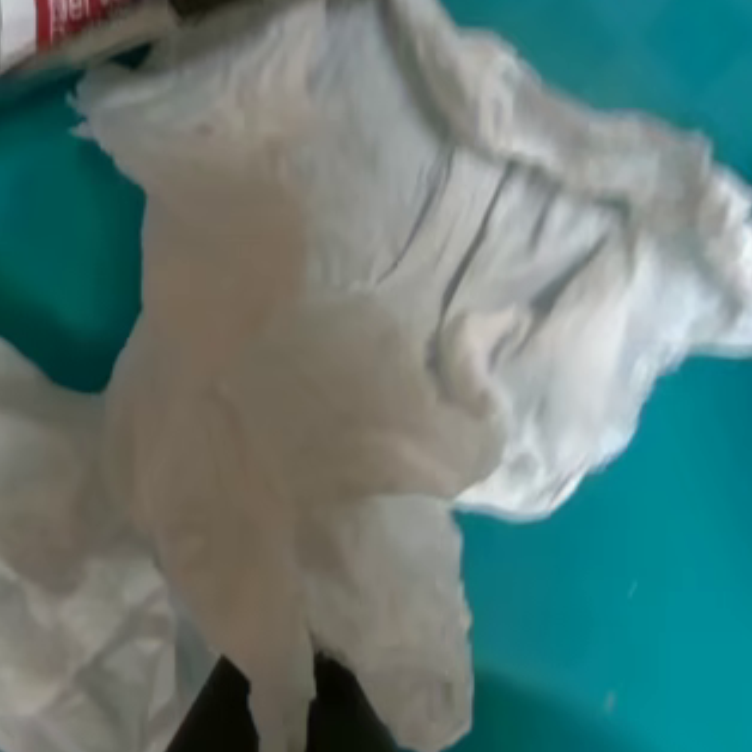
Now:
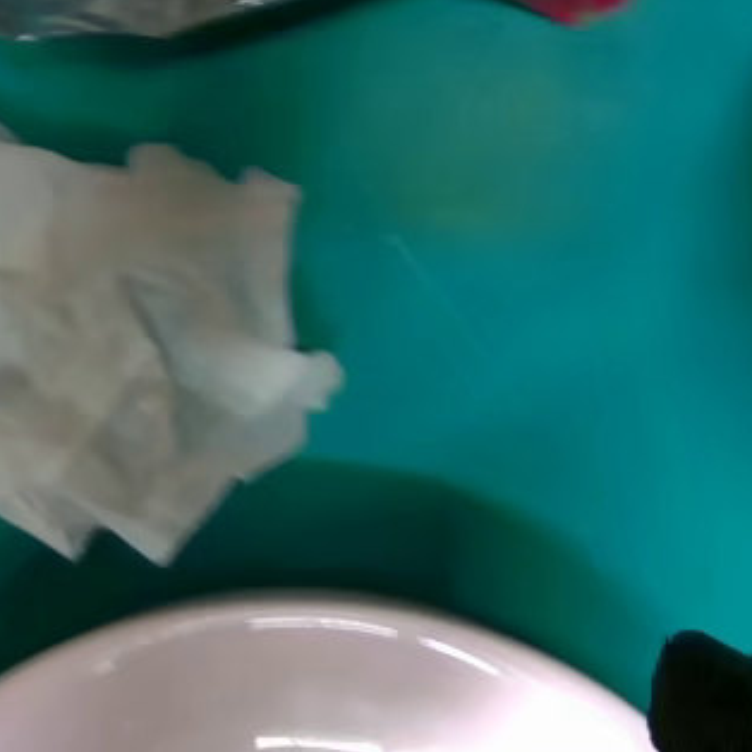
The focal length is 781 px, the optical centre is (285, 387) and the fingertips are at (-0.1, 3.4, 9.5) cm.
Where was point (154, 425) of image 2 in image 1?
[154, 667]
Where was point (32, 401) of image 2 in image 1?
[19, 622]
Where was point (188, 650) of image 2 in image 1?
out of view
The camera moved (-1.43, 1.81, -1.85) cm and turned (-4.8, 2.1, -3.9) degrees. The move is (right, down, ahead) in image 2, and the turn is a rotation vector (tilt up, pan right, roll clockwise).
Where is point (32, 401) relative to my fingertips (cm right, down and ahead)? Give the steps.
In image 1: (19, 622)
Lens distortion: small
Corrected for the turn = (19, 622) rotated by (4.8, -2.1, 3.9) degrees = (-21, 536)
Shift in y = 536 - 401 = 135 px
Pixels from centre = 536 - 387 = 149 px
Depth = (focal length × move down - pixels from centre × move ahead) / shift = (781 × 1.81 - 149 × (-1.85)) / 135 = (1413.61 - (-275.65)) / 135 = 1689.26 / 135 = 12.5 cm
Right of the camera = (x - centre x) × depth / focal length = (32 - 285) × 12.5 / 781 = -4.0 cm
Down from the camera = (y - centre y) × depth / focal length = (401 - 387) × 12.5 / 781 = 0.2 cm
From the fingertips = (right, down, depth) - fingertips = (-4.0, 0.2, 12.5) - (-0.1, 3.4, 9.5) = (-3.9, -3.2, 3.0) cm
Would closing now pinch that exact spot? no
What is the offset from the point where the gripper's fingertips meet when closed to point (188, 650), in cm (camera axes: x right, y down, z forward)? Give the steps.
In image 1: out of view, so can't triangulate
Depth ≈ 13.5 cm
Right of the camera = (x - centre x) × depth / focal length = (188 - 285) × 13.5 / 781 = -1.7 cm
Down from the camera = (y - centre y) × depth / focal length = (650 - 387) × 13.5 / 781 = 4.5 cm
From the fingertips = (right, down, depth) - fingertips = (-1.7, 4.5, 13.5) - (-0.1, 3.4, 9.5) = (-1.6, 1.1, 4.0) cm
Would closing now pinch that exact spot? no
